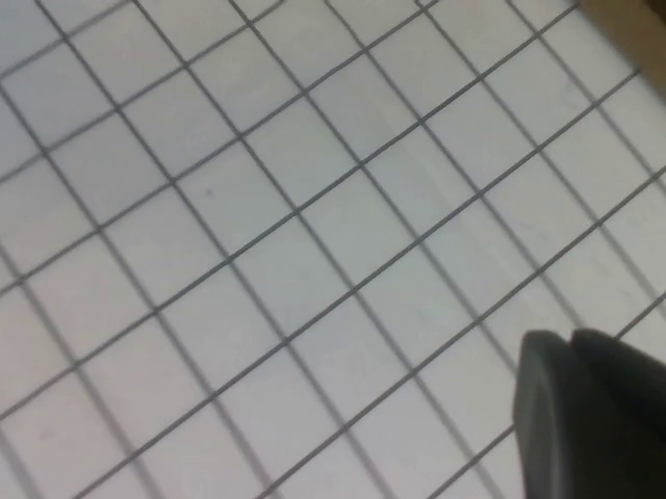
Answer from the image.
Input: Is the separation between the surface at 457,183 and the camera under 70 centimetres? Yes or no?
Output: Yes
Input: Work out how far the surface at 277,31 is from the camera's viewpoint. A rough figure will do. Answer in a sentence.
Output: The surface at 277,31 sits 34 centimetres from the camera.
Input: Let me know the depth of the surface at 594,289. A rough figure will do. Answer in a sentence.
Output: From the viewpoint of this photo, the surface at 594,289 is 32 centimetres away.
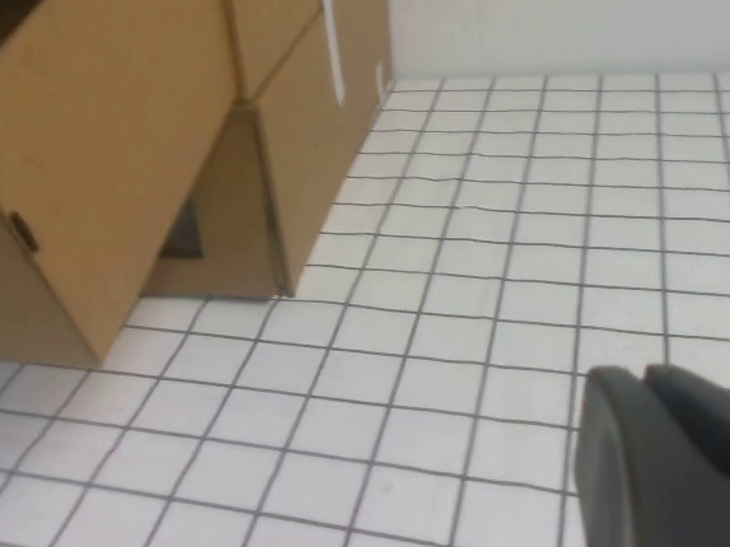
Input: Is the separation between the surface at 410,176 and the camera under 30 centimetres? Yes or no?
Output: No
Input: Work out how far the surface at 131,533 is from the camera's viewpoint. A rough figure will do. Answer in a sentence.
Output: The surface at 131,533 sits 38 centimetres from the camera.
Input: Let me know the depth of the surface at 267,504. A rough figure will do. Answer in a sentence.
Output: From the viewpoint of this photo, the surface at 267,504 is 38 centimetres away.
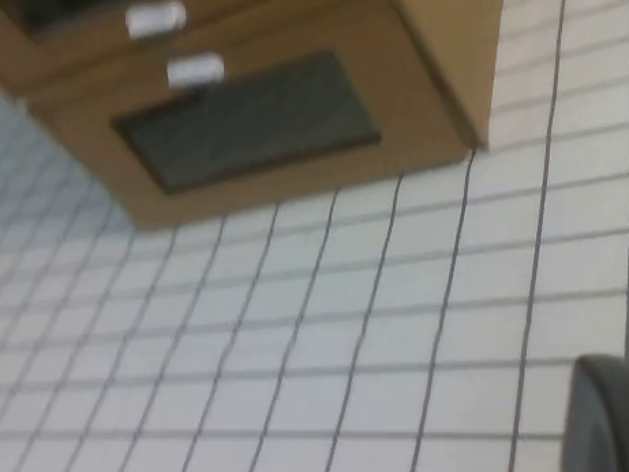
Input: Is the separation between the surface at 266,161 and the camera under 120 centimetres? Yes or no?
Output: Yes
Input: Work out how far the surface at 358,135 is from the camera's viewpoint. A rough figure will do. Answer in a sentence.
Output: The surface at 358,135 sits 52 centimetres from the camera.
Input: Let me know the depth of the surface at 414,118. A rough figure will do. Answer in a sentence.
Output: From the viewpoint of this photo, the surface at 414,118 is 50 centimetres away.
